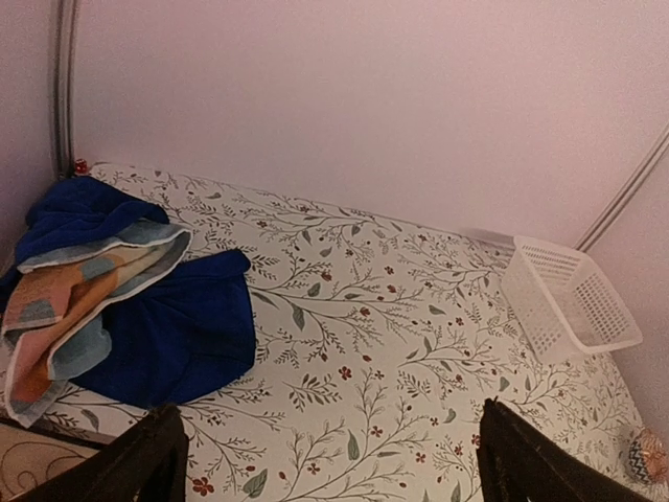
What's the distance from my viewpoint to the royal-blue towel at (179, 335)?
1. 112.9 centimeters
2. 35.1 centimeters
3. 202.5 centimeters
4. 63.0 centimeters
2.
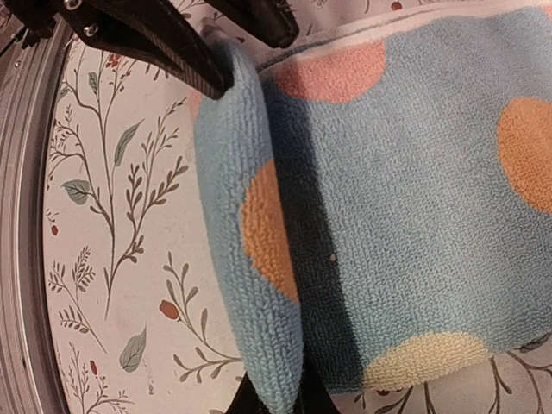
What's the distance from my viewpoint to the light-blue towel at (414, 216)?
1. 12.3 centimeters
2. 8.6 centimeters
2.
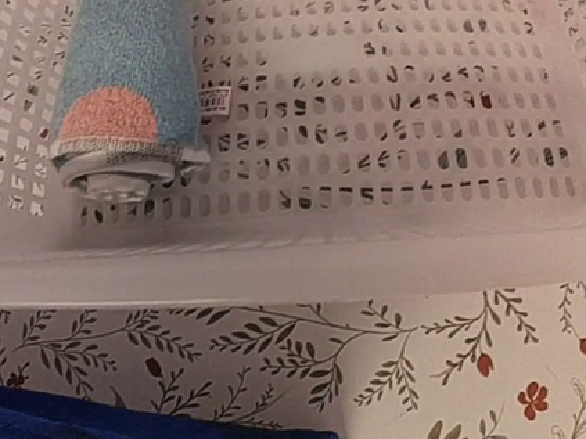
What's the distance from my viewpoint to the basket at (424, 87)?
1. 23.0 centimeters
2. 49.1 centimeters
1.
